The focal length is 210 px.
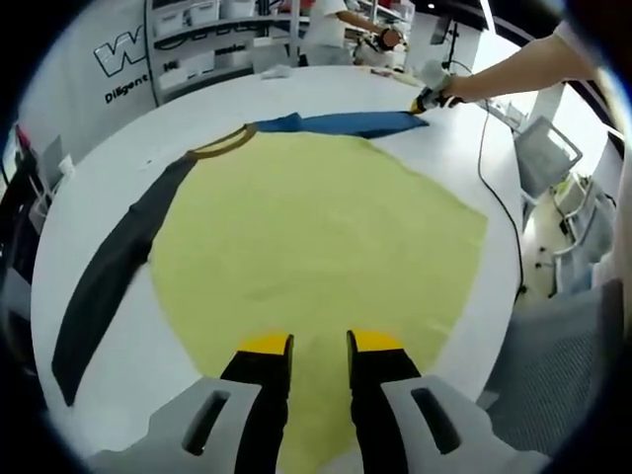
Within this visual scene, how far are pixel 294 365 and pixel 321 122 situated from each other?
38.6 centimetres

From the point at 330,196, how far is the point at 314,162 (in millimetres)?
71

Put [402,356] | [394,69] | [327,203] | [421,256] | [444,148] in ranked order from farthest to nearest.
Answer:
[394,69] > [444,148] > [327,203] > [421,256] > [402,356]

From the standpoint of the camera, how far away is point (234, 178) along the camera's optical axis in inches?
9.97

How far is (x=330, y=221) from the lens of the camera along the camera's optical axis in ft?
0.722

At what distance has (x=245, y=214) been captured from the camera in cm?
21.8

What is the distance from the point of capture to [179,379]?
0.113 meters

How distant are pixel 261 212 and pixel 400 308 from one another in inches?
6.71

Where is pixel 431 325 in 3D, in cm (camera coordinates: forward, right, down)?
(15.8, 10.0, 8.0)

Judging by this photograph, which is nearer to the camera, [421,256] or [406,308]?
[406,308]

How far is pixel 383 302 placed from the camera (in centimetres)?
17.1

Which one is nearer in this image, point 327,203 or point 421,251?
point 421,251

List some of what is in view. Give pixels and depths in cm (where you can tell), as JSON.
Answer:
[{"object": "white round table", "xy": [119, 178]}, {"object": "black cable", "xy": [494, 189]}, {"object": "ribbed collar", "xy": [222, 145], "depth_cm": 30.3}, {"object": "person", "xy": [331, 30]}]

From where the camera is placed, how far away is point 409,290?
0.583ft

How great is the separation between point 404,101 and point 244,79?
27.07 inches

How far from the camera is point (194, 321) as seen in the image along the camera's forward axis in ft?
0.481

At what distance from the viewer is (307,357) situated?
14.0cm

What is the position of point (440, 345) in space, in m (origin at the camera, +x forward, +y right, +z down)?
(0.146, 0.108, 0.097)
